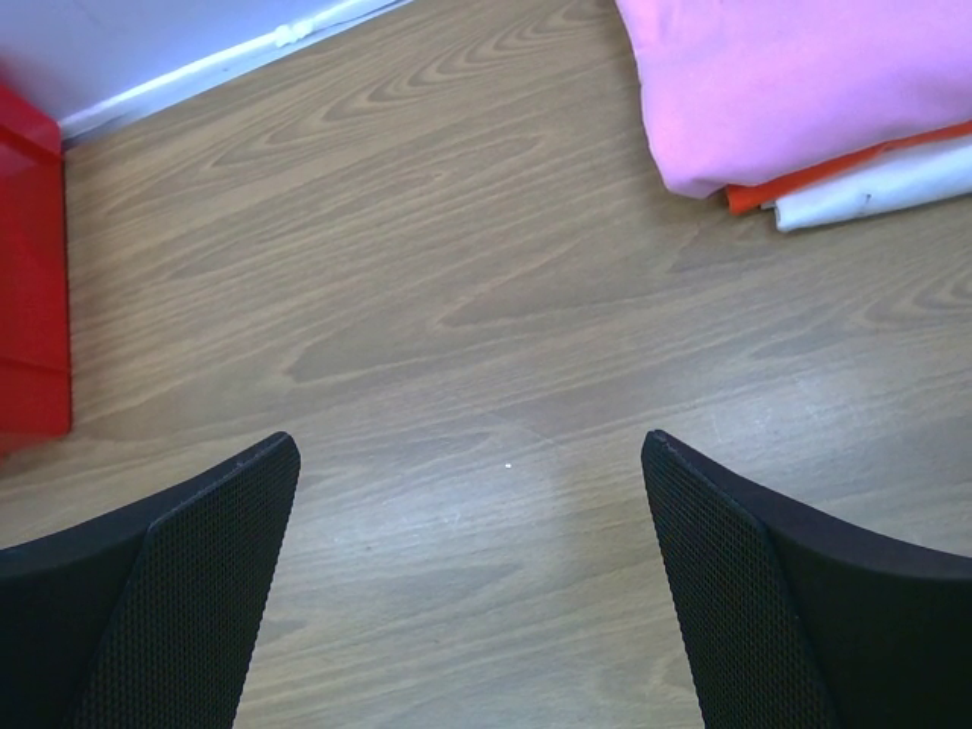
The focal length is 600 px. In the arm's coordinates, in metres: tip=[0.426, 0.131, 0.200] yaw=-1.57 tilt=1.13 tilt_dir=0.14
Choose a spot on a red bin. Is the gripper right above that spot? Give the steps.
Red bin: at (35, 356)
Where the gripper would land: (575, 482)
Error right in the picture ~ -0.353 m
Error up in the picture ~ 0.089 m
Picture right, in the arm's axes = (cos(yaw), sin(yaw)) = (cos(-1.57), sin(-1.57)) = (0.001, -1.000)
Picture up, in the arm's axes = (-sin(yaw), cos(yaw)) = (1.000, 0.001)
Move = error right * picture right + error up * picture up = -0.353 * (0.001, -1.000) + 0.089 * (1.000, 0.001) = (0.089, 0.353) m
Goal = tip + move = (0.426, 0.131) + (0.089, 0.353) = (0.515, 0.484) m
Distance to move = sqrt(0.089**2 + 0.353**2) = 0.364 m
Lined up (within 0.02 m)? 0.364 >= 0.02, so no
